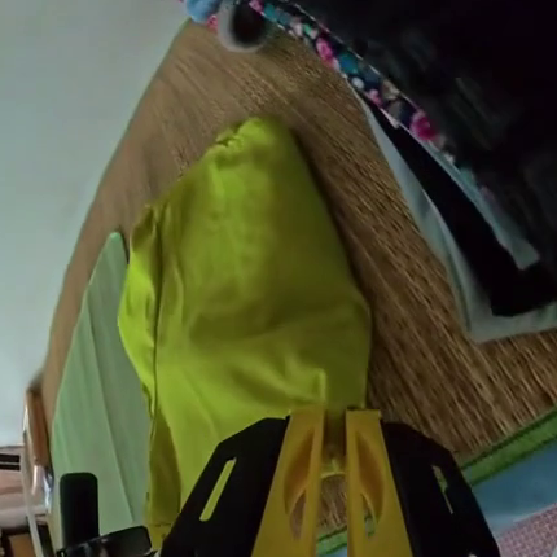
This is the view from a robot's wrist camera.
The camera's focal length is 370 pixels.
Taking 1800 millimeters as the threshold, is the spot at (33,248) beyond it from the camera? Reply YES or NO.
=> NO
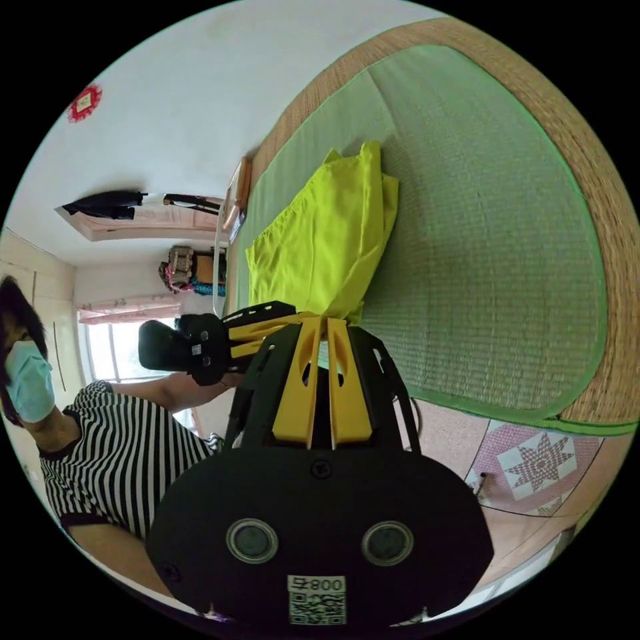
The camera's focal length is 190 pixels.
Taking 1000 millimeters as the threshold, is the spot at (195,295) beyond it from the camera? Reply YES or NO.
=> YES
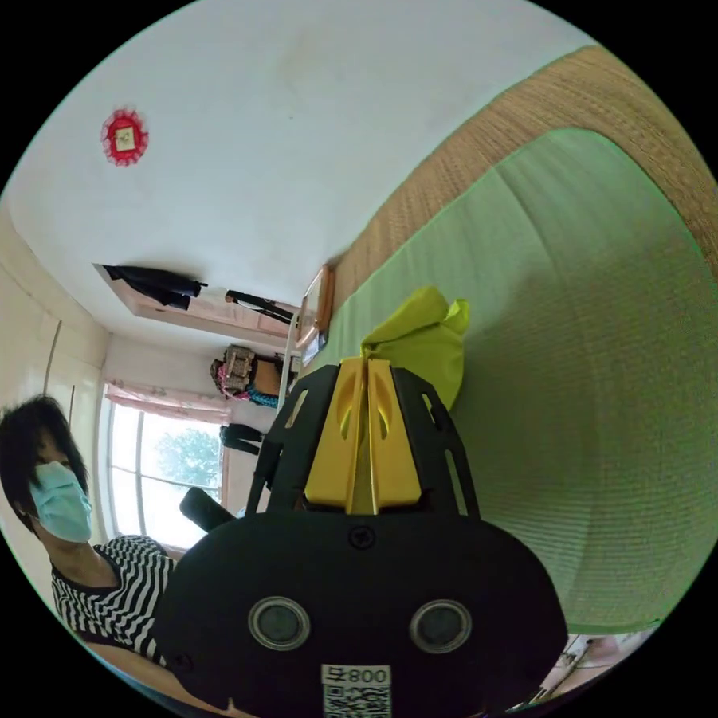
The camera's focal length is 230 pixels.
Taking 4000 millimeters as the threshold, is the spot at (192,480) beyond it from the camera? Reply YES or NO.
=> NO
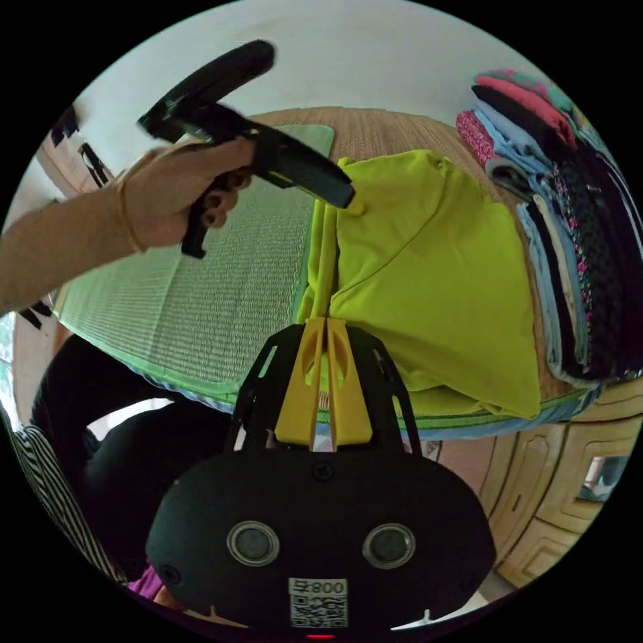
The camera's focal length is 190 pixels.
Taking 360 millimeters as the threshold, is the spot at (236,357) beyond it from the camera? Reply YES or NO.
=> NO
